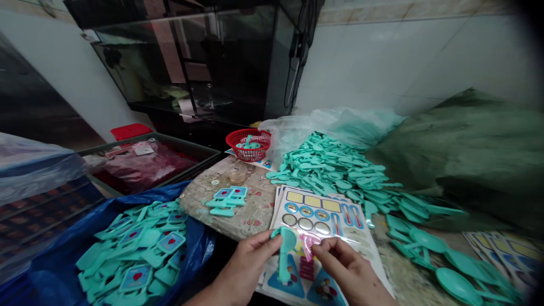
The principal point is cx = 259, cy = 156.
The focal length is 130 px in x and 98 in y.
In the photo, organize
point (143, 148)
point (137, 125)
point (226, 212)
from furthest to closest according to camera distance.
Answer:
point (137, 125) → point (143, 148) → point (226, 212)

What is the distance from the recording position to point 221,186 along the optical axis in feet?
1.431

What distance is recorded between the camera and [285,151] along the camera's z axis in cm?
47.8

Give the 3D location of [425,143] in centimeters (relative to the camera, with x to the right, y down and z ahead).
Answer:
(53.4, -5.6, 42.8)

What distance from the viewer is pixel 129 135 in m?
1.389

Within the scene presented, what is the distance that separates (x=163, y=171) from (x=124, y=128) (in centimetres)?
107.9

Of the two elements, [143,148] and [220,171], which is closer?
[220,171]

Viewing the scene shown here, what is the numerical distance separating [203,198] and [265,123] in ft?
1.299

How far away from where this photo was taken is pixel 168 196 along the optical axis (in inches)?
19.79

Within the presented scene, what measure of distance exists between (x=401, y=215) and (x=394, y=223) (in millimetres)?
49

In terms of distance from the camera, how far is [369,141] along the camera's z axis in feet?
2.086

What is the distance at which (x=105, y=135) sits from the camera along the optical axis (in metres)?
1.423

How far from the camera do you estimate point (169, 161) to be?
34.70 inches

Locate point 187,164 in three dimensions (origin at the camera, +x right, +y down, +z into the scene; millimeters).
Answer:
(-499, 69, 921)

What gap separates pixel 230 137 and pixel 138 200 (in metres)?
0.425

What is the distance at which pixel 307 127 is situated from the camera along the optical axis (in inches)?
18.08

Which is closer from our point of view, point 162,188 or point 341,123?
point 162,188

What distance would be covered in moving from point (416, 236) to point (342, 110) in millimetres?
510

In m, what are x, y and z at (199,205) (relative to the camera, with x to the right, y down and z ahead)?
(-0.168, 0.182, 0.371)

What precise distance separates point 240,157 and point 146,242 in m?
0.425

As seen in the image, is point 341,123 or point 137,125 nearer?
point 341,123

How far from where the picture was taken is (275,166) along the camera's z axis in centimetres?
52.9

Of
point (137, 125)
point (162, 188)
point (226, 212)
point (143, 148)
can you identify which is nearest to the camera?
point (226, 212)
